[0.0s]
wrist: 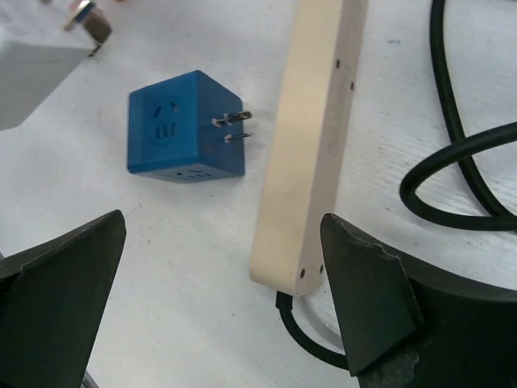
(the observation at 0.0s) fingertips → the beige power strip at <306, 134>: 2.7 inches.
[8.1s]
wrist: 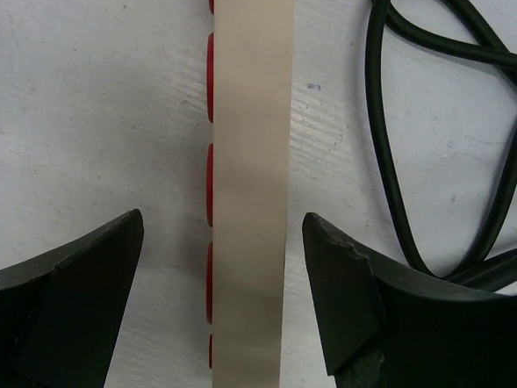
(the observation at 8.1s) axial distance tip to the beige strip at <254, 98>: 0.8 inches.
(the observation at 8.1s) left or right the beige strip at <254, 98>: Right.
